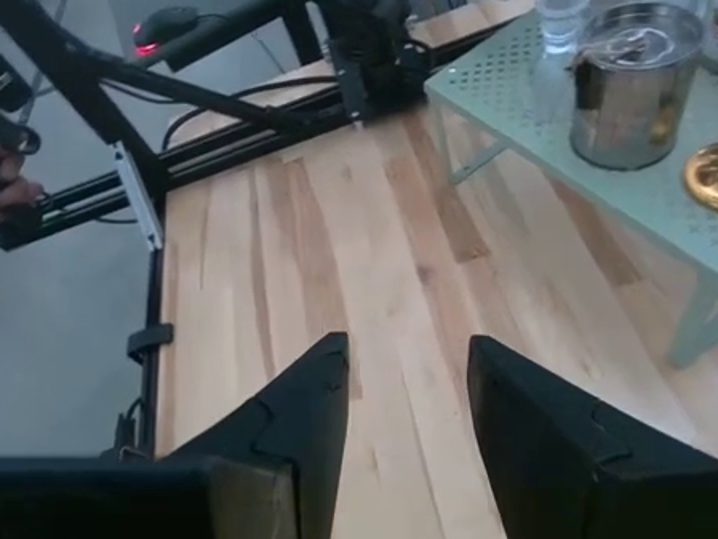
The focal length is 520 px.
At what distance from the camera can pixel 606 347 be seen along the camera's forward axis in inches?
18.64

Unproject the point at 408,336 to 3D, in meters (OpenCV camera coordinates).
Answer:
(0.051, 0.069, 0.537)

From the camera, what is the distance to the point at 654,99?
0.341 m

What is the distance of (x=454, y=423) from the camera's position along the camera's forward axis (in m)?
0.475

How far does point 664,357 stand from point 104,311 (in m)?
1.908

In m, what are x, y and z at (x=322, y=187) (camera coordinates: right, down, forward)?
(-0.049, -0.110, 0.699)

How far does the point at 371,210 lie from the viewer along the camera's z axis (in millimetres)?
651

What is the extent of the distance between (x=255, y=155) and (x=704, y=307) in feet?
1.979

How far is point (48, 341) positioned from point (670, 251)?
82.36 inches

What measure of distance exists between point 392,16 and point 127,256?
1739 mm

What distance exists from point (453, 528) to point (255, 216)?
1.488ft

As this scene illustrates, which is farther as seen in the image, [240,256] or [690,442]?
[240,256]

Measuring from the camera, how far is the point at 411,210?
63.2cm

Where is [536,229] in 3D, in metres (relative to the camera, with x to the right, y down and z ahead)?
(0.194, -0.044, 0.566)

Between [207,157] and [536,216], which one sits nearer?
[536,216]

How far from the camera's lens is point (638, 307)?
0.486 meters

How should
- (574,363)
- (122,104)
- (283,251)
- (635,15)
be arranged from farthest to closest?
1. (122,104)
2. (283,251)
3. (574,363)
4. (635,15)

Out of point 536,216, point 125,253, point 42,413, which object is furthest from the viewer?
point 125,253

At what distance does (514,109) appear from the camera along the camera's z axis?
1.508 ft

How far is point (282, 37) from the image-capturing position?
101.6cm

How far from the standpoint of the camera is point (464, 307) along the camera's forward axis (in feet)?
1.764

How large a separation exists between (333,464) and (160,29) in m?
0.994

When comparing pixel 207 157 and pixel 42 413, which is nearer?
pixel 207 157
